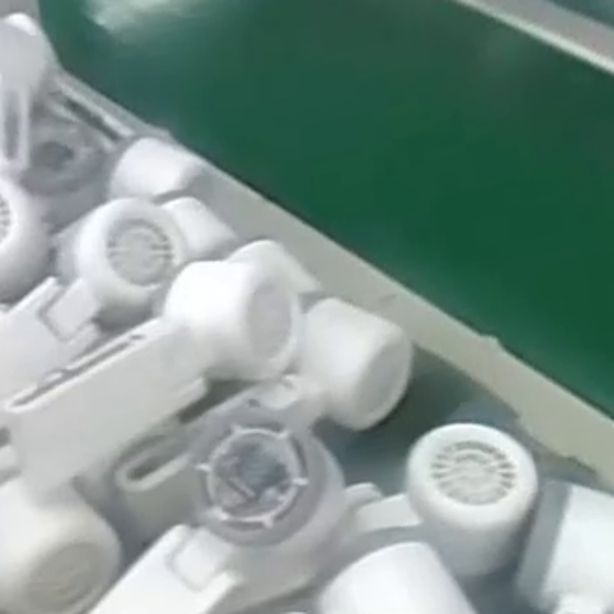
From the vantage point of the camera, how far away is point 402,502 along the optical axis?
1.744ft

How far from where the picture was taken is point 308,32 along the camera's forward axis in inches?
43.20

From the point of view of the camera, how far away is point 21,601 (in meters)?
0.481

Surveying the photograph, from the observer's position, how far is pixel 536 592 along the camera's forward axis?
50.8 centimetres

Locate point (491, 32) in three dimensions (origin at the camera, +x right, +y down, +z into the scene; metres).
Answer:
(0.146, -0.221, 0.983)

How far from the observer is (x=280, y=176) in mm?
1168

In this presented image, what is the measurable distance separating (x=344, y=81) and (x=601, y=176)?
257 millimetres

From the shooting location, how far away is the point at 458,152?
1060 millimetres

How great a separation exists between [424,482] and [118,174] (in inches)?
10.34

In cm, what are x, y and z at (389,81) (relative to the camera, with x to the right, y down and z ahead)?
(7.1, -20.1, 107.1)

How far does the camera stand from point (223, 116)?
46.22 inches

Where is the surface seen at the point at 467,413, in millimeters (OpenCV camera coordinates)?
(81, 55, 613)

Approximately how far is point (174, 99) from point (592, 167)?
437mm

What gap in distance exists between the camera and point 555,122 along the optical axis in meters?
0.979

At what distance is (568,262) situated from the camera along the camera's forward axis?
102.9 centimetres

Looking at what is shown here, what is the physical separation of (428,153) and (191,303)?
0.579 metres
